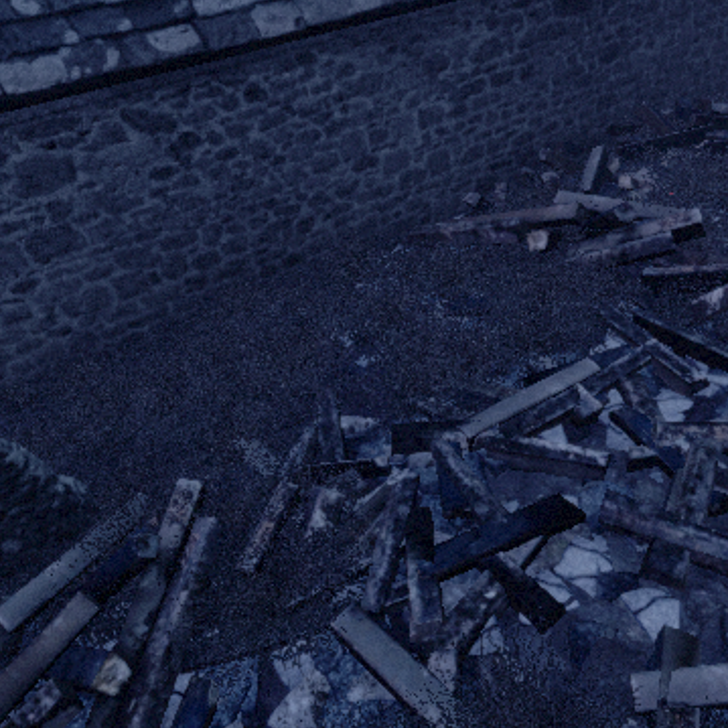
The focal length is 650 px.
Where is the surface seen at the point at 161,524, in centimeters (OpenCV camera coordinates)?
(-139, 111, 469)

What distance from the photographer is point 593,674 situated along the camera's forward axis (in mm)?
3678

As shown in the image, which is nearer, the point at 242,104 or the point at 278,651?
the point at 278,651

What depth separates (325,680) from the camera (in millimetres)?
3961

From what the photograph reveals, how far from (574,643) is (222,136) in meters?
5.60

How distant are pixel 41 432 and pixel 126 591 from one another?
2068 millimetres

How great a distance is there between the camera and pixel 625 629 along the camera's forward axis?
3846 mm

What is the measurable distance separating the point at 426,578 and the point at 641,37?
847cm

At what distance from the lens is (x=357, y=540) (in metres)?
4.59

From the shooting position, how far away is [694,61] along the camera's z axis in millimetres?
9680

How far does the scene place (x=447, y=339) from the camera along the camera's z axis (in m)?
6.39

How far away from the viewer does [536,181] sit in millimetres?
8731

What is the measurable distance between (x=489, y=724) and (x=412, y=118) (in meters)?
6.47

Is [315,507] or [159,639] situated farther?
[315,507]

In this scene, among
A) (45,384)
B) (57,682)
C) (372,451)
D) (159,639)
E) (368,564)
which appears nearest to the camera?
(57,682)

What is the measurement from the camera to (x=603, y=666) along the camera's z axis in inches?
146

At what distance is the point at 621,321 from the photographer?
6119mm

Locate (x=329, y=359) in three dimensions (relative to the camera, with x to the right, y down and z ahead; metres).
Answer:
(-0.30, -0.04, 6.13)

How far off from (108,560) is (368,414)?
7.98 ft

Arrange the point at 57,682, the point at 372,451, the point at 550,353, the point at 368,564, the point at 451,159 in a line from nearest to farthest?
the point at 57,682
the point at 368,564
the point at 372,451
the point at 550,353
the point at 451,159

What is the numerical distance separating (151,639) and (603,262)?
5255 mm

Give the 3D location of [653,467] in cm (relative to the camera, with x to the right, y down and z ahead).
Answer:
(223, 79, 480)

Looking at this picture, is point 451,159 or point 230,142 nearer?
point 230,142
